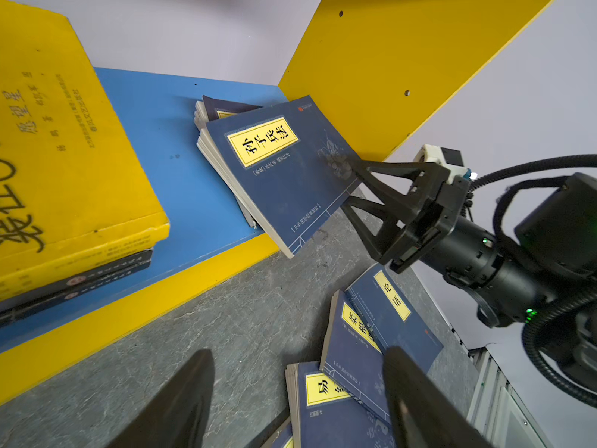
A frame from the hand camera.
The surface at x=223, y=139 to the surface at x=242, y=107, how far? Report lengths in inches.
Close to 3.1 in.
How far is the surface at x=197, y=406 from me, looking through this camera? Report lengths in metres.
Its depth is about 0.081 m.
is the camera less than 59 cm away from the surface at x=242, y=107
Yes
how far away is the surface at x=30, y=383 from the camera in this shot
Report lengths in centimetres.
Depth: 21.0 cm.
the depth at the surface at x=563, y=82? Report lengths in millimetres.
It's about 444 mm away.
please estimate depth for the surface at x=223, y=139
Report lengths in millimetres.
The camera is 236 mm from the surface at x=223, y=139.
